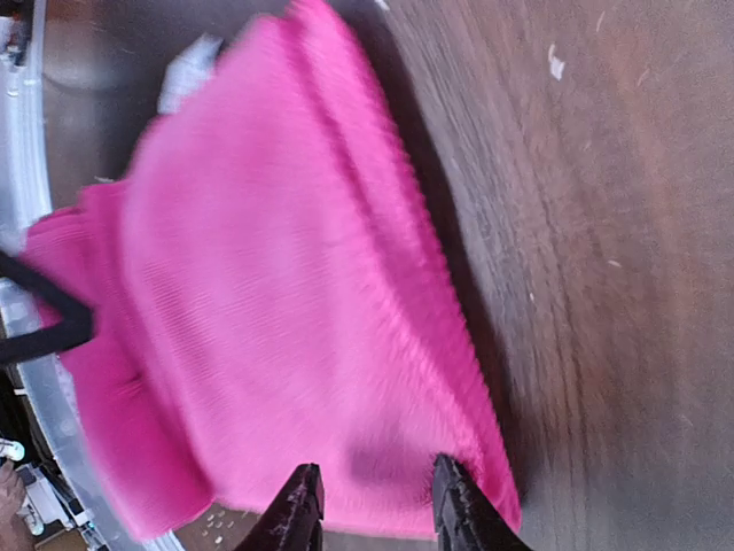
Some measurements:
[request] Could you work out how far sideways the hand must move to line up with the pink towel at (260, 272)?
[reply] Left 0.033m
[request] how much further does the gripper need to advance to be level with the pink towel at (260, 272)
[reply] Approximately 0.034m
[request] Say whether I should move up or down, in my camera's view, to point at the pink towel at (260, 272).
[reply] Up
